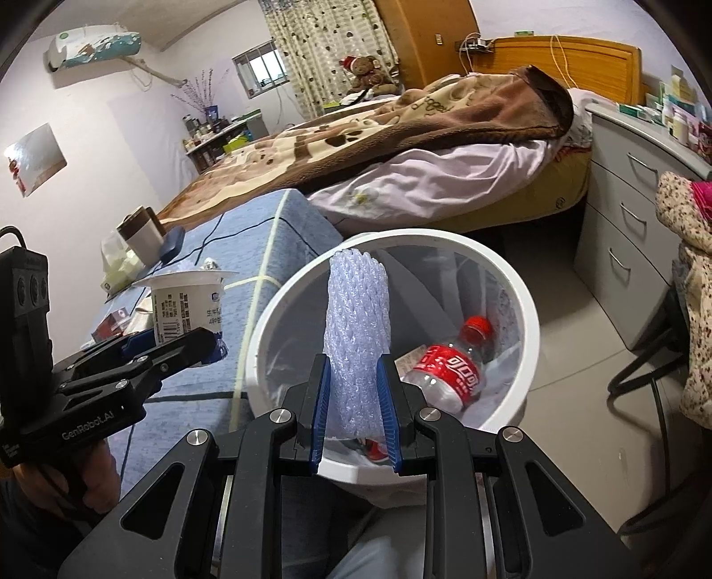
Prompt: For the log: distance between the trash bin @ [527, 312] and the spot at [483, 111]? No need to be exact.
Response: roughly 730 millimetres

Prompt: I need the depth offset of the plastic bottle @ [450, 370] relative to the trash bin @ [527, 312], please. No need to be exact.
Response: roughly 39 millimetres

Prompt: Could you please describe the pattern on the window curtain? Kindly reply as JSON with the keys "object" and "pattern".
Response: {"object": "window curtain", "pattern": "spotted"}

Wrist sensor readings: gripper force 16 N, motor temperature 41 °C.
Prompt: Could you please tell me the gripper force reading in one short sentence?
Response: The gripper force reading is 16 N.

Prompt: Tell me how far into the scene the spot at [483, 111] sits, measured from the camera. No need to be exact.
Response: roughly 589 millimetres

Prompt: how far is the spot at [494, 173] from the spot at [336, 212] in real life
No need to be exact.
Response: roughly 382 millimetres

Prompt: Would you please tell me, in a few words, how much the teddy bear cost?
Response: Sorry, I can't tell its price.

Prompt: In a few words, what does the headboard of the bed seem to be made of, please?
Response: Apparently wood.

